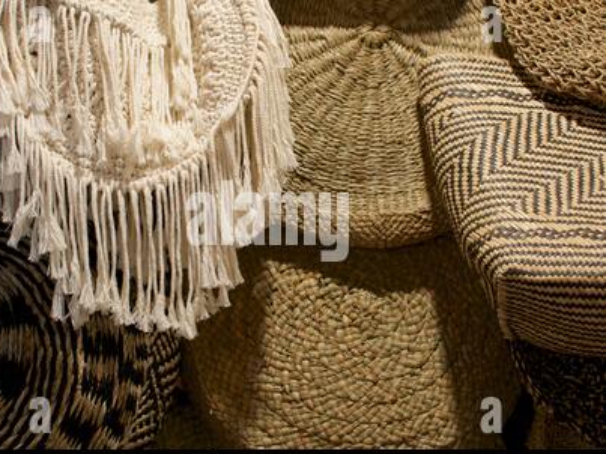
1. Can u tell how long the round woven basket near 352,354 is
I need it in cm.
34.0
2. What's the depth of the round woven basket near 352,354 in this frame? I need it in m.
1.596
